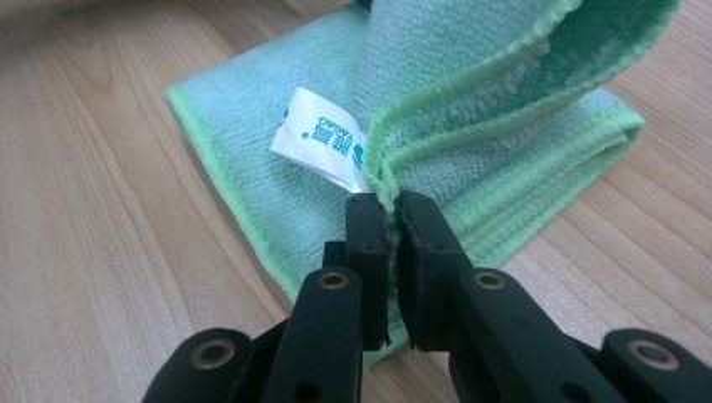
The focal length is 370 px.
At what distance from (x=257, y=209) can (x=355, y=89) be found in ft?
0.153

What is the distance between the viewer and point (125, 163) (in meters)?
0.152

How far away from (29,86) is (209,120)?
0.479 feet

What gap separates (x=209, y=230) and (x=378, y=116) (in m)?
0.076

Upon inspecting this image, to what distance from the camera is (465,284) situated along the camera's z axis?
0.217 ft

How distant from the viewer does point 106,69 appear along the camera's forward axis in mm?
181

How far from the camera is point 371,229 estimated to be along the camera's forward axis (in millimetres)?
78

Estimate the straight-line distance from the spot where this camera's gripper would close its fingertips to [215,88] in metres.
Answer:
0.069

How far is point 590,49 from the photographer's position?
0.264 feet

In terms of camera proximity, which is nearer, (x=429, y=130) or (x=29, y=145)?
(x=429, y=130)

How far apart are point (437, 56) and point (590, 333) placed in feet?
0.278

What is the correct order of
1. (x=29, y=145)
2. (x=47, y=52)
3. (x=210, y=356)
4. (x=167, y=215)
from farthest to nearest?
(x=47, y=52) → (x=29, y=145) → (x=167, y=215) → (x=210, y=356)

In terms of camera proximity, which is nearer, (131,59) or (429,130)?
(429,130)

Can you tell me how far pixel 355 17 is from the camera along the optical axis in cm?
14.5

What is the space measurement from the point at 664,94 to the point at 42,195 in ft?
0.797

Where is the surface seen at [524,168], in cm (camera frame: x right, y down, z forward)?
(4.2, -0.8, 9.0)

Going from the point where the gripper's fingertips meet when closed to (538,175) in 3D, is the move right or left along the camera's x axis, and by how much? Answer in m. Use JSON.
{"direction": "right", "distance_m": 0.036}

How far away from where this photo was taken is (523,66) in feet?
0.274

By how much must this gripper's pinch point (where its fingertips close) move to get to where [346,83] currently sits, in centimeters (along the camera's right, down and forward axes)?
(-1.2, -4.5, 0.5)

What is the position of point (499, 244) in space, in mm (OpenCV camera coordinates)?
(37, 11, 93)

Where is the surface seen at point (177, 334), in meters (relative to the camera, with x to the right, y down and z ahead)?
(-0.057, 0.043, 0.116)

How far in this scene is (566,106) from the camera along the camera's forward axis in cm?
8.8

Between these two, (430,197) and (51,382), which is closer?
(430,197)

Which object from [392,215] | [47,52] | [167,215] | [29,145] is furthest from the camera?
[47,52]

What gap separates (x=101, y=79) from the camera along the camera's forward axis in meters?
0.178

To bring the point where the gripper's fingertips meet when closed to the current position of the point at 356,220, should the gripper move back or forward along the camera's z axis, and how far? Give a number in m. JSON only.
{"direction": "back", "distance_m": 0.030}

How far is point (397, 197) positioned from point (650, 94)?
108mm
